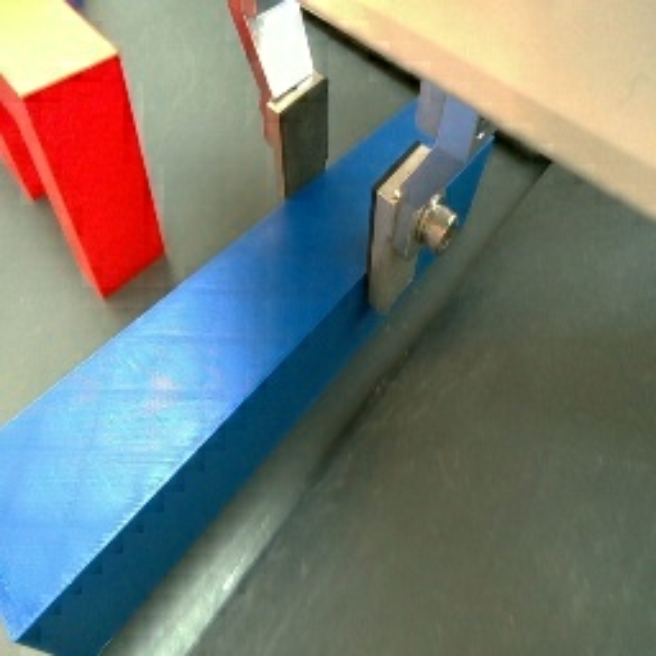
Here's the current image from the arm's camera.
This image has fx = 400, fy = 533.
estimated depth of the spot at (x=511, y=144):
233 millimetres.
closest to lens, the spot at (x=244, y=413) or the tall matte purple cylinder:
Can't see any tall matte purple cylinder.
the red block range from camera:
132 millimetres.
